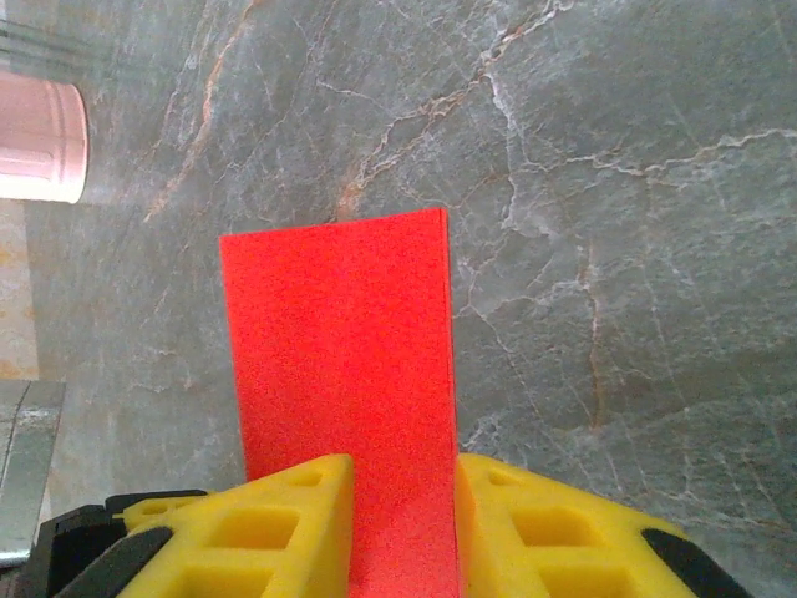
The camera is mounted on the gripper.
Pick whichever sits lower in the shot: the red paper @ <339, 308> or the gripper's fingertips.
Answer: In the shot, the gripper's fingertips appear lower than the red paper @ <339, 308>.
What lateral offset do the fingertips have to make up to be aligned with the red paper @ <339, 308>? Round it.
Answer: Roughly 0.02 meters to the left for the red paper @ <339, 308>.
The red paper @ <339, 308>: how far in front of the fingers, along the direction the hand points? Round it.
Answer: It's 0.08 meters.
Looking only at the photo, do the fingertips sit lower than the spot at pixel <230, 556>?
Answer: No.
